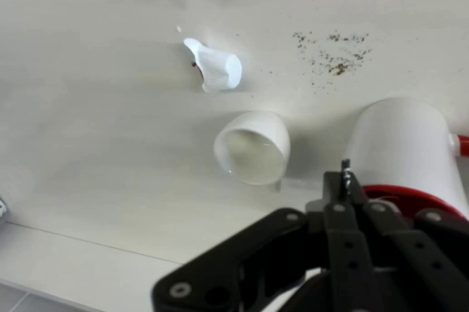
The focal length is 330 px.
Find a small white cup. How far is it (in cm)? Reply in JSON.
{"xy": [275, 130], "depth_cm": 26.7}
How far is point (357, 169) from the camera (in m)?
0.192
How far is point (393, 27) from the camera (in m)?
0.220
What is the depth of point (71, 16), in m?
0.297
